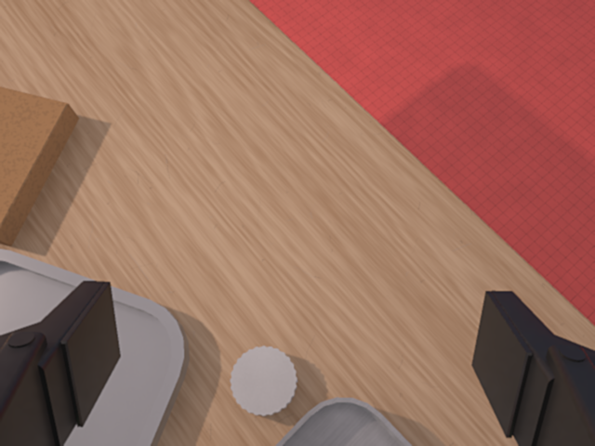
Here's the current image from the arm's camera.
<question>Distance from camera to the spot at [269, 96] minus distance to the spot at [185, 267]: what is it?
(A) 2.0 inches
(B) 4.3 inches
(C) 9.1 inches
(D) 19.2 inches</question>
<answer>A</answer>
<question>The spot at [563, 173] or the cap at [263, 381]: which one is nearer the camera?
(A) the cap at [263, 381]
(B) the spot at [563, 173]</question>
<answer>A</answer>
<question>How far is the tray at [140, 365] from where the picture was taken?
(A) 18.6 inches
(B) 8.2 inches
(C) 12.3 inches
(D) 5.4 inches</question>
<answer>C</answer>
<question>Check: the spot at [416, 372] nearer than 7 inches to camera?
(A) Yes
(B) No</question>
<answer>B</answer>
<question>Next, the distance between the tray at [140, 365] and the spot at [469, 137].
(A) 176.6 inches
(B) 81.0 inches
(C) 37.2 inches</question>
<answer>C</answer>
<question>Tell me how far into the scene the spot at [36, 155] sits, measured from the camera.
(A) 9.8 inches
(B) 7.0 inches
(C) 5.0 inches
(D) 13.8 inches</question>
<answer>D</answer>
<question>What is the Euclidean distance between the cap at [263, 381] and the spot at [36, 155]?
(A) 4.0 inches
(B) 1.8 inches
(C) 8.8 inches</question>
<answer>C</answer>
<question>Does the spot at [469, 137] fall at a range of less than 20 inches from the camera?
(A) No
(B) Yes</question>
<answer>A</answer>
